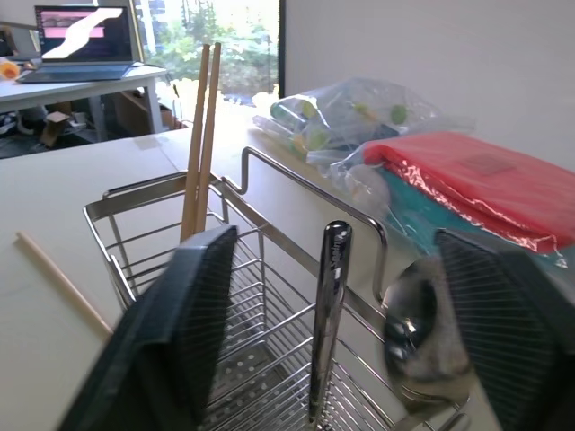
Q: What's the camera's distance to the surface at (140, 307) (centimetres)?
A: ~6.4 centimetres
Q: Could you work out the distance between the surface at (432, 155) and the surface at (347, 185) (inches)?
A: ~4.2 inches
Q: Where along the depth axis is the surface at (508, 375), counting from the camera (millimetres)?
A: ~69 millimetres
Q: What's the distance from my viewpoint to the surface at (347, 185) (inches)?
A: ~16.9 inches
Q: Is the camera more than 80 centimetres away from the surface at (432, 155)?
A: no
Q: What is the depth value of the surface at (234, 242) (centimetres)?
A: ~9.9 centimetres
